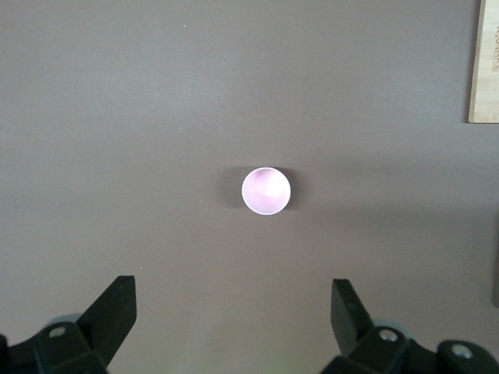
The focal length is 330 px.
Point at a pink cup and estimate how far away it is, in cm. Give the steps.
Pixel: (266, 188)
Opposite edges: (249, 207), (283, 174)
Size in pixels = sqrt((283 - 249)^2 + (207 - 174)^2) = 47 px
Actual size: about 8.4 cm
Depth = focal length * actual size / size in pixels = 330 * 8.4 / 47 = 59.0 cm
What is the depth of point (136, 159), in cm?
61.4
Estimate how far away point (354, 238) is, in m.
0.617
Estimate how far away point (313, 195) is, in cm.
60.9
